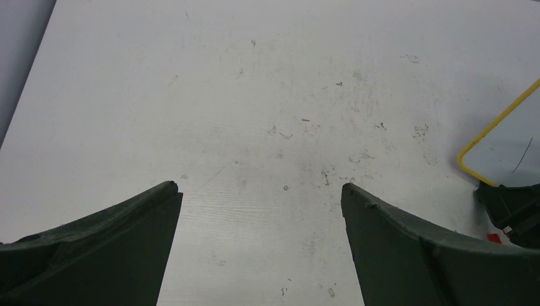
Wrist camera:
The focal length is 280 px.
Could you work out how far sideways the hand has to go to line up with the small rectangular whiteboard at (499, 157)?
Right by 32.8 cm.
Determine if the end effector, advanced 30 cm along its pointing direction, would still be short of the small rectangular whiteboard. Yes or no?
No.
